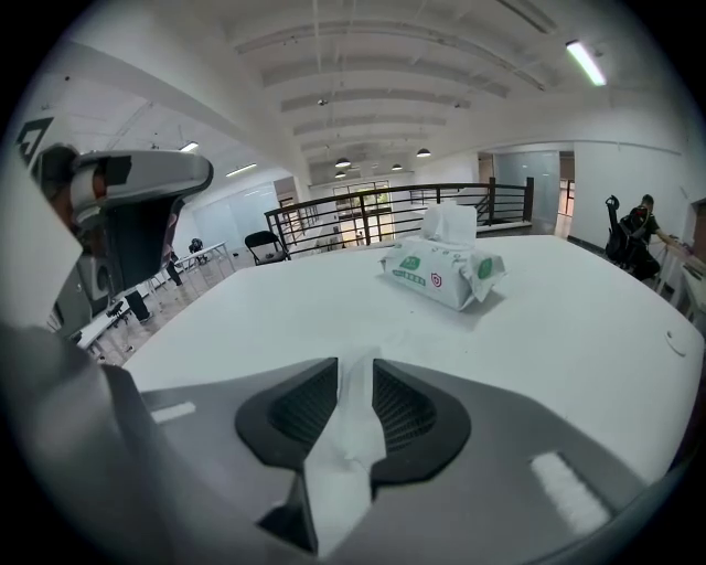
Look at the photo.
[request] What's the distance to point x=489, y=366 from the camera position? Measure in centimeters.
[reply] about 12.3 centimetres
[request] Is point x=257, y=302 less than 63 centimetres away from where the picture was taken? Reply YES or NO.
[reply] YES
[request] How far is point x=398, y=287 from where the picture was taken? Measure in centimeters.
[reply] about 28.5 centimetres
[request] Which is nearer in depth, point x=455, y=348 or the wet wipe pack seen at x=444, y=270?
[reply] point x=455, y=348
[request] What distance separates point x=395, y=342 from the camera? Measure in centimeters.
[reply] about 18.0 centimetres
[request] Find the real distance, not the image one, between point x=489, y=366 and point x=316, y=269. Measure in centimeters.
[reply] about 39.2 centimetres
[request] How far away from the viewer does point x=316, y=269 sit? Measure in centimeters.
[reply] about 42.1 centimetres
